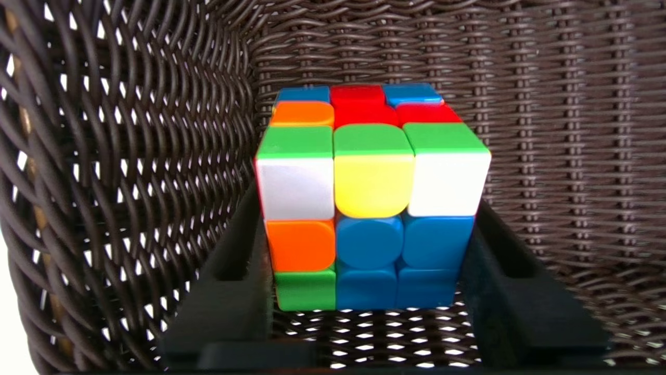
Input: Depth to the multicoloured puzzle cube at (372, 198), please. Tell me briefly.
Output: Estimated at 9 centimetres.
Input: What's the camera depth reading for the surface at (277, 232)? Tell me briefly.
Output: Depth: 10 centimetres.
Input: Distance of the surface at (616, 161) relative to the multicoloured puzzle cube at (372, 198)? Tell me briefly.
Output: Approximately 14 centimetres.
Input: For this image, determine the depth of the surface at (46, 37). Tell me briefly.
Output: Roughly 8 centimetres from the viewpoint.
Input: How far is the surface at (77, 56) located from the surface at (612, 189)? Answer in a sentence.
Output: I'd say 22 centimetres.
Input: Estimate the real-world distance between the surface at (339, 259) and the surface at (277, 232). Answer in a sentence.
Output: The distance is about 2 centimetres.
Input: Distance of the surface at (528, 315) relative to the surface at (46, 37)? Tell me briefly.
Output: Estimated: 13 centimetres.
